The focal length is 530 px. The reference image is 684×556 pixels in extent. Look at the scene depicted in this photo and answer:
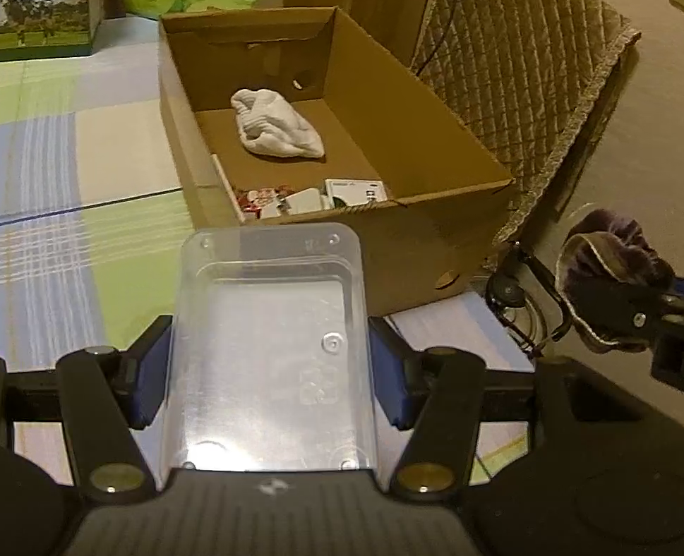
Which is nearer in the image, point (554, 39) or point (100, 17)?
point (100, 17)

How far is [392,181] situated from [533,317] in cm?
29.2

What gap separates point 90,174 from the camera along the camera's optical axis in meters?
0.48

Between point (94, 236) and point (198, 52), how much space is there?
0.24 m

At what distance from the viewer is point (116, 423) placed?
0.247 ft

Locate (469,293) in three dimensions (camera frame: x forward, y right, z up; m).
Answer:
(0.472, 0.115, -0.016)

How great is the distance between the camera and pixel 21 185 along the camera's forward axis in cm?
45.3

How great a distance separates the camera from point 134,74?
2.031 ft

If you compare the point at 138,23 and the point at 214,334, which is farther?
the point at 138,23

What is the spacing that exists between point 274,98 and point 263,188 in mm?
115

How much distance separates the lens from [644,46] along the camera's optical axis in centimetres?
66.3

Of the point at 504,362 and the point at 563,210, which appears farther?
the point at 563,210

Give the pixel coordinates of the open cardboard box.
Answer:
[457, 182]

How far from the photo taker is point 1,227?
415 millimetres

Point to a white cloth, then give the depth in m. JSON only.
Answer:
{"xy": [277, 125], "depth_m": 0.524}

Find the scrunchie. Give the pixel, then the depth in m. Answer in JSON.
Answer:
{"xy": [613, 263], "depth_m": 0.193}

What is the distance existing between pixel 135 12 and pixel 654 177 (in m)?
0.89

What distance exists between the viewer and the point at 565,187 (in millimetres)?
879

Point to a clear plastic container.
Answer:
[270,351]

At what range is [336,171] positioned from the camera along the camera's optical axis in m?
0.56

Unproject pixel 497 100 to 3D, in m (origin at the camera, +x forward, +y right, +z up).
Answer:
(0.871, 0.281, 0.303)
